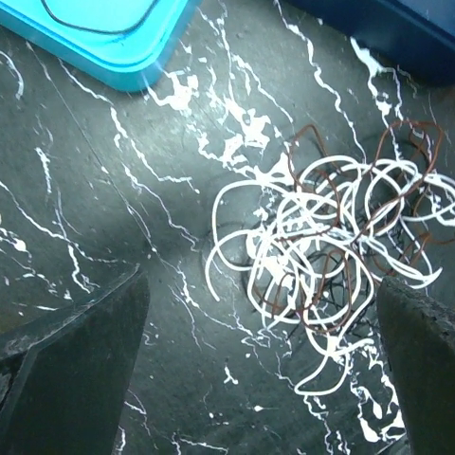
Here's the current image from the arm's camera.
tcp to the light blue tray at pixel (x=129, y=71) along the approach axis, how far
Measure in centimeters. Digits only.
11.1
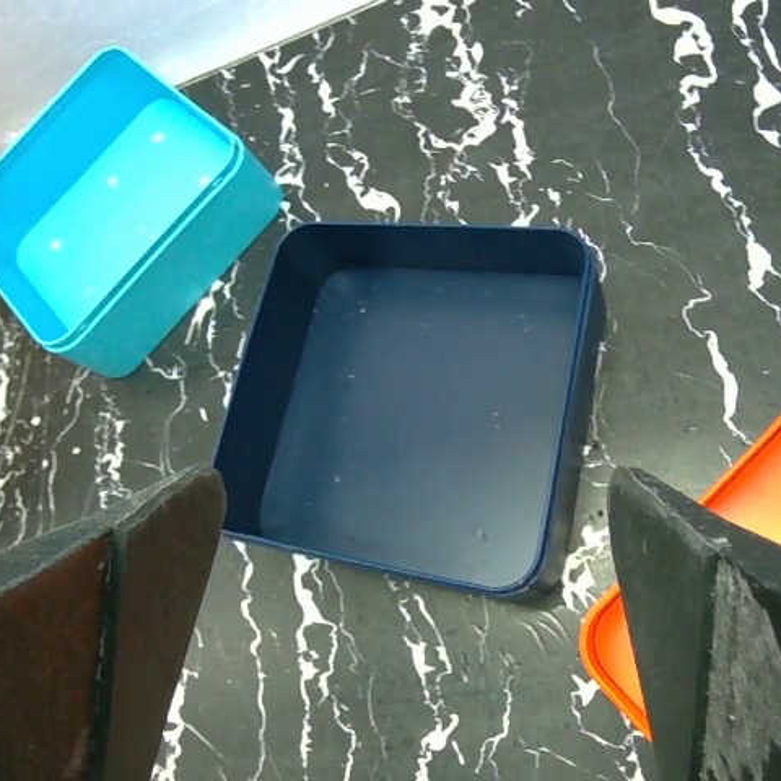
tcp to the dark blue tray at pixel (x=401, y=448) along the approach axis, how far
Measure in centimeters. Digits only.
15.7
